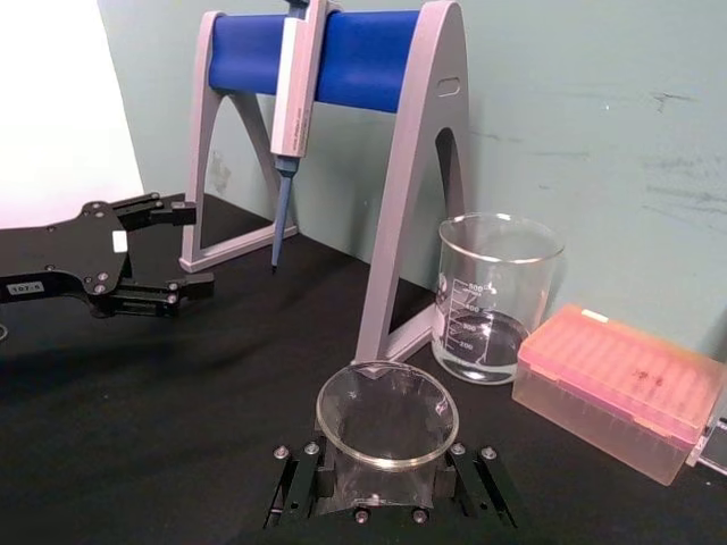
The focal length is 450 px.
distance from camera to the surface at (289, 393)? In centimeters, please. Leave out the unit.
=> 35.4
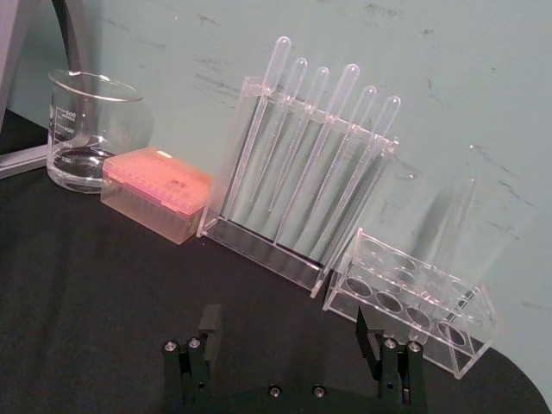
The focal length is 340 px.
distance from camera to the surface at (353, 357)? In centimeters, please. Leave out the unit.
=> 31.7
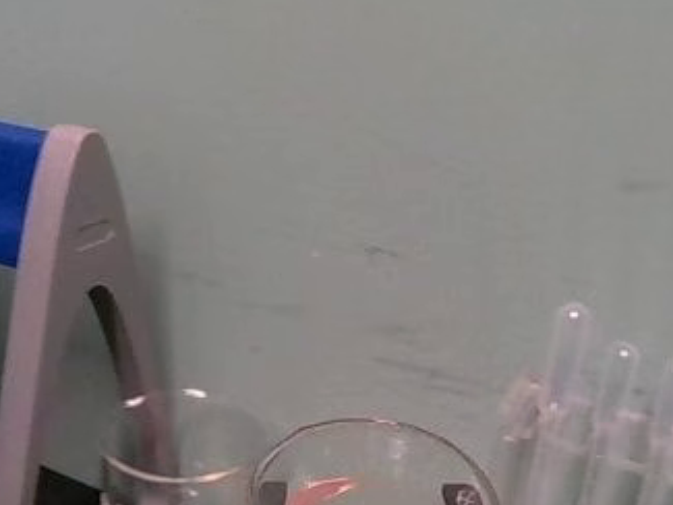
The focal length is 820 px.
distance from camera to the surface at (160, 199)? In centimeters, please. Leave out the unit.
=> 48.2
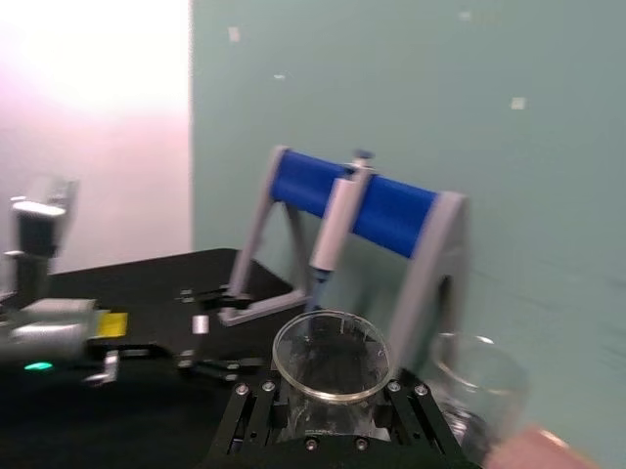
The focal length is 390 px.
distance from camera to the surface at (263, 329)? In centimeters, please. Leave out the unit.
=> 58.8
